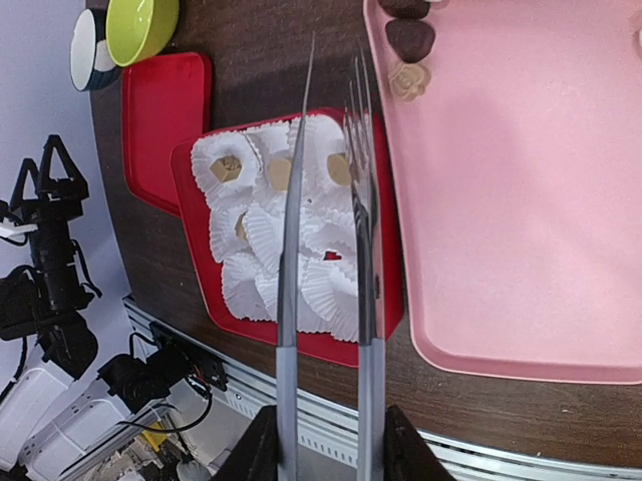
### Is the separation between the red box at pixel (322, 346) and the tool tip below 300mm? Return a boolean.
True

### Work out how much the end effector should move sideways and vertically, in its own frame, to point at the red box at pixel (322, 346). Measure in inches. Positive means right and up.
[-0.2, -4.1]

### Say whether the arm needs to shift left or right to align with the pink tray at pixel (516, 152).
right

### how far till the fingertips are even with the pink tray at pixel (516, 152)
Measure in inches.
5.1

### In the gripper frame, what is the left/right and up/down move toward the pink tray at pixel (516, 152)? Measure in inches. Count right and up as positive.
[4.6, 2.4]

